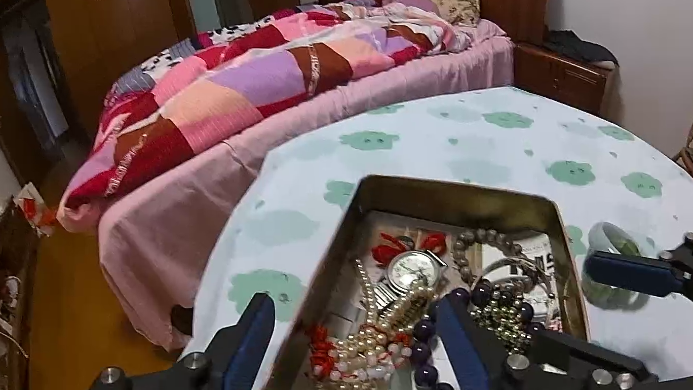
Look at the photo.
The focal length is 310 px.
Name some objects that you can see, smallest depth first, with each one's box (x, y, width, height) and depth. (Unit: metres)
1. silver wristwatch: [374, 250, 73, 61], 0.202 m
2. patchwork blanket: [59, 3, 414, 217], 0.709 m
3. wooden nightstand: [514, 43, 98, 72], 1.268 m

